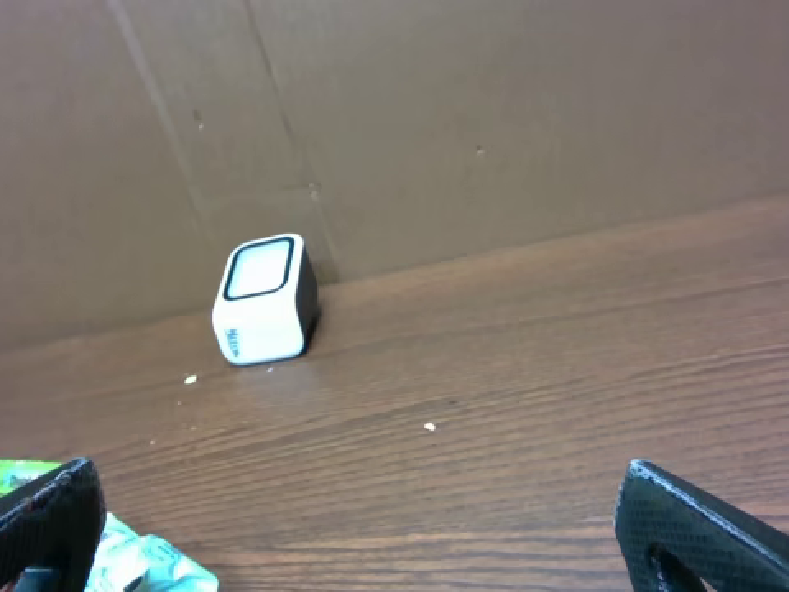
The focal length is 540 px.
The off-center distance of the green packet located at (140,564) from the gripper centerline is 114 millimeters to the left.
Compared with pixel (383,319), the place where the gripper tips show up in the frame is lower.
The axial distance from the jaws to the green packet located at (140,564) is 121 millimeters.
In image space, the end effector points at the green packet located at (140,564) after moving down.
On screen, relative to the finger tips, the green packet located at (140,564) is lower.
